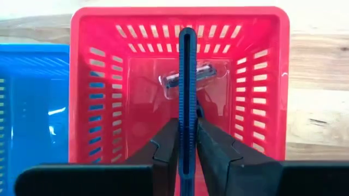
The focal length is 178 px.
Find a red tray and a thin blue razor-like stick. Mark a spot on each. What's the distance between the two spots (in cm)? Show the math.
Red tray: at (87, 82), depth ≈ 10.4 cm
Thin blue razor-like stick: at (187, 65), depth ≈ 9.4 cm
Difference across the image ≈ 5.9 cm
Depth difference = 10.4 - 9.4 = 1.0 cm
Distance = √(difference across the image² + depth difference²) = √(5.9² + 1.0²) = 6.0 cm
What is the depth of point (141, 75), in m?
0.15
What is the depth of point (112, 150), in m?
0.13
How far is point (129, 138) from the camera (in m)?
0.15
